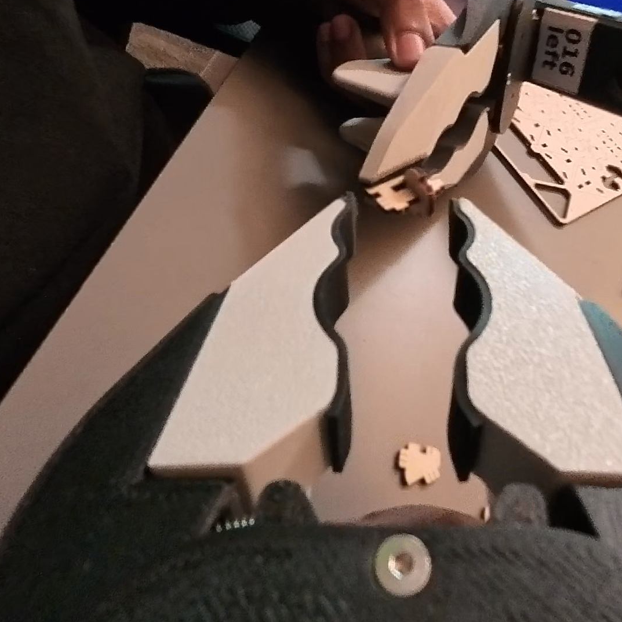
Q: Let me know the depth of pixel (168,389). Tell me briefly.
A: It's roughly 8.3 cm from the lens.
Q: please estimate depth for pixel (244,515)
Tell me briefly.
A: Depth: 7.3 cm.
Q: Quick one: depth of pixel (616,133)? Tell me briefly.
A: Roughly 31.9 cm from the viewpoint.
Q: Say the depth of pixel (76,54). Tell me briefly.
A: About 19.9 cm from the camera.
